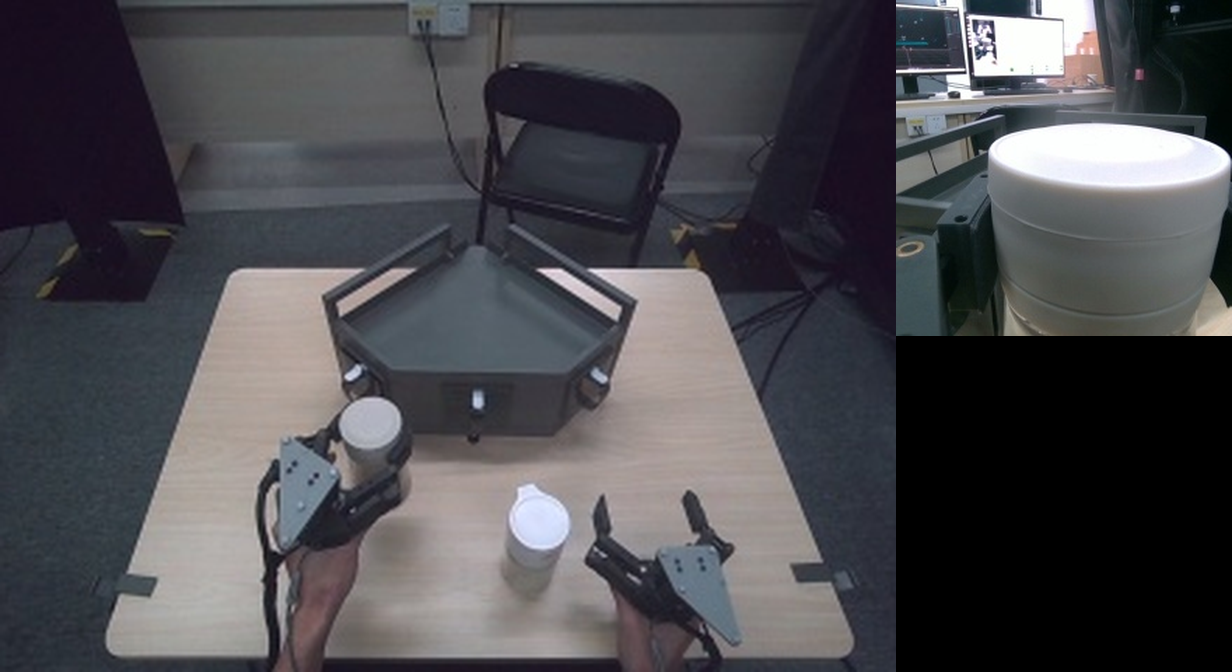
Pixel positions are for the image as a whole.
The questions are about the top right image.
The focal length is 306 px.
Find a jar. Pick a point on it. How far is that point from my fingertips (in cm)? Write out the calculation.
Where the fingertips would meet: at (1092, 189), depth ≈ 11.4 cm
Jar: at (1109, 210), depth ≈ 5.8 cm
Ahead = object depth - fingertip depth = 5.8 - 11.4 = -5.6 cm
Right of the fingertips ≈ -0.1 cm
Down from the fingertips ≈ 0.1 cm
Distance = √(ahead² + right² + down²) = √((-5.6)² + (-0.1)² + 0.1²) = 5.6 cm
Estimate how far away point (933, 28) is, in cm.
165.5
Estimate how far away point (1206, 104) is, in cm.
149.9
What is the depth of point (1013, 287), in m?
0.08
